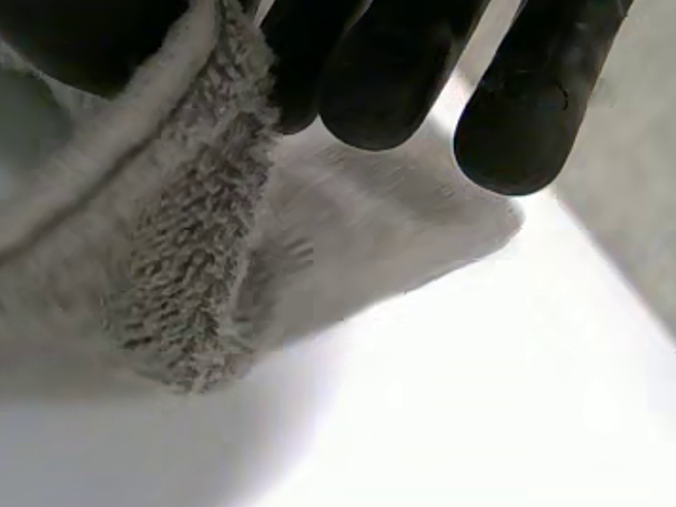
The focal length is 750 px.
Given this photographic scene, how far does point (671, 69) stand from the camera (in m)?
0.55

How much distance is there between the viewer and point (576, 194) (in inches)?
23.48

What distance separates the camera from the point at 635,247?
582 millimetres

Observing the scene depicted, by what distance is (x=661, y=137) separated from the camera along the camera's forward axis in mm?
563

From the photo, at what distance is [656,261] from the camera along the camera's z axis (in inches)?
22.73

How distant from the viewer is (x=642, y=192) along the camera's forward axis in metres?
0.57
